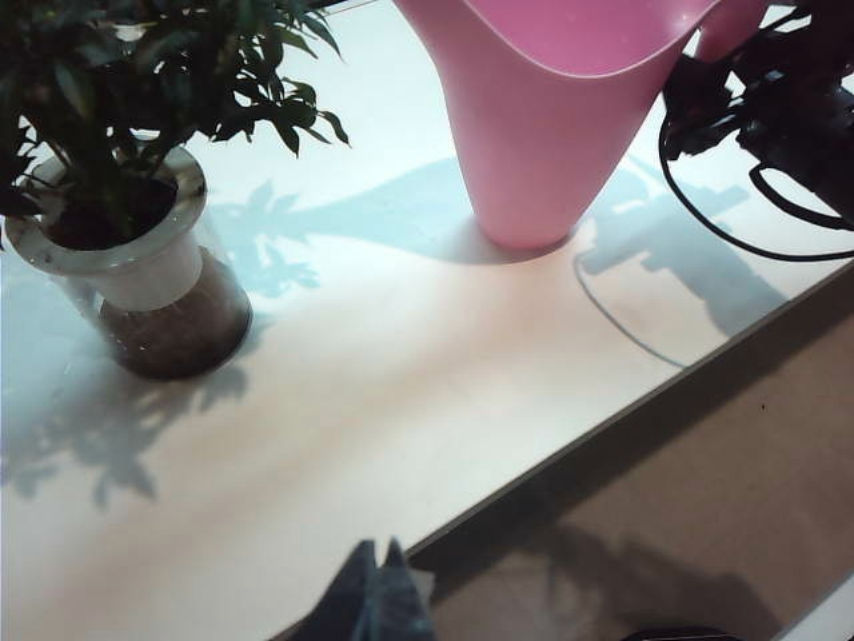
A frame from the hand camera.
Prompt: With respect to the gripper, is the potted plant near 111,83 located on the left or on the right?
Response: Left

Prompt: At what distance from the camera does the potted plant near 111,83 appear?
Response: 29.2 cm

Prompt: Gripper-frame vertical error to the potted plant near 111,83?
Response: Up: 3.8 cm

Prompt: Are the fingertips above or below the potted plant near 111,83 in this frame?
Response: Below

